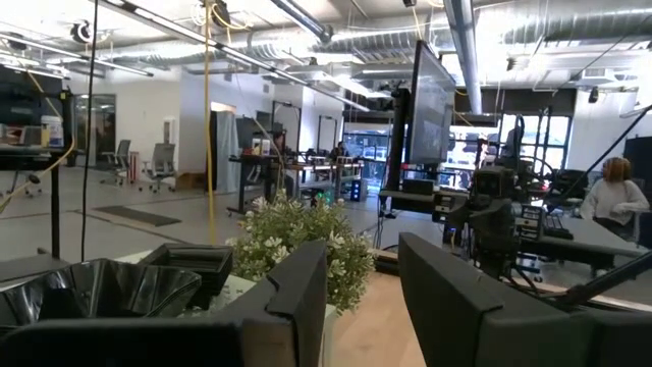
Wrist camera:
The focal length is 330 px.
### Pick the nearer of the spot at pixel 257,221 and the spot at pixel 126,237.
spot at pixel 257,221

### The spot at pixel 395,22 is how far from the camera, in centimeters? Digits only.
378

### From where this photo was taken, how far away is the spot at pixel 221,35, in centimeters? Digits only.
446

